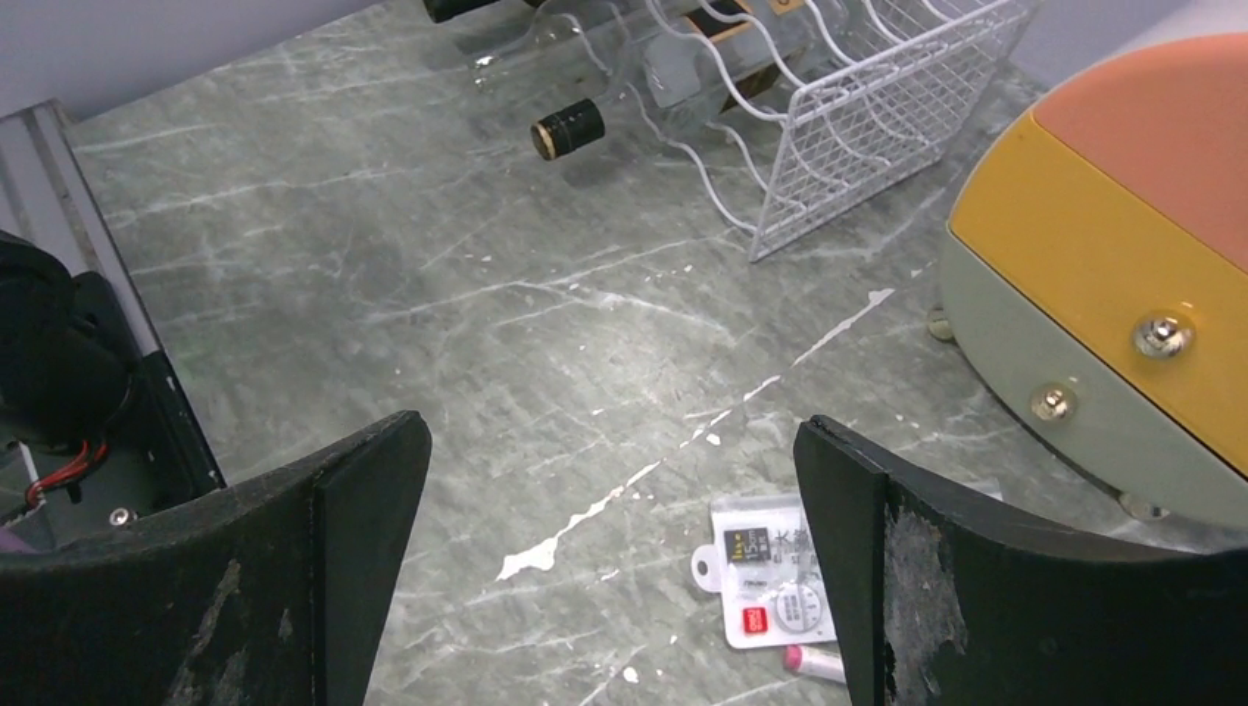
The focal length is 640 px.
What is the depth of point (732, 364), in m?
0.42
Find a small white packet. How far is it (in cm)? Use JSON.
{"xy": [773, 565], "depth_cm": 36.1}
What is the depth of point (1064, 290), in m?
0.32
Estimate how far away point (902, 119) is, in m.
0.52
